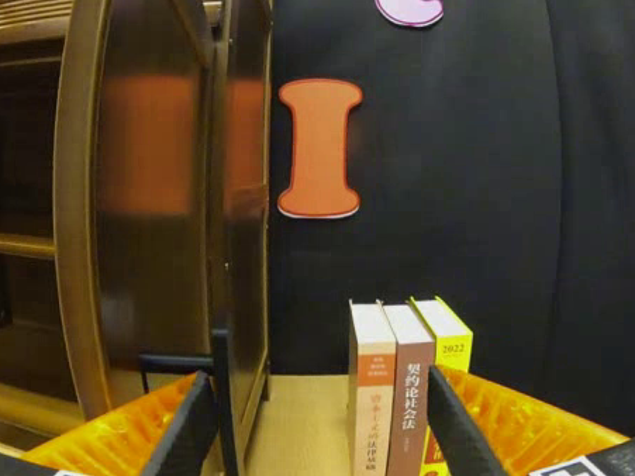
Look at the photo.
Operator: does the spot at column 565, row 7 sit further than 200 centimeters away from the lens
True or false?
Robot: false
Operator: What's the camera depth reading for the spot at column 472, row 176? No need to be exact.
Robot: ~94 centimeters
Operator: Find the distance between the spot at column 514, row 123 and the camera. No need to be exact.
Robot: ~92 centimeters
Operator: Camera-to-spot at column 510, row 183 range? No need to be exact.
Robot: ~94 centimeters
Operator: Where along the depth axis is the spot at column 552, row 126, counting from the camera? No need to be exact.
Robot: ~92 centimeters
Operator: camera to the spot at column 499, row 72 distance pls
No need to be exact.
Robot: ~90 centimeters
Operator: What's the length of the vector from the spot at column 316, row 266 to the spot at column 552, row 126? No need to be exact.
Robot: ~66 centimeters
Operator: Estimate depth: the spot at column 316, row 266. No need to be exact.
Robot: ~97 centimeters
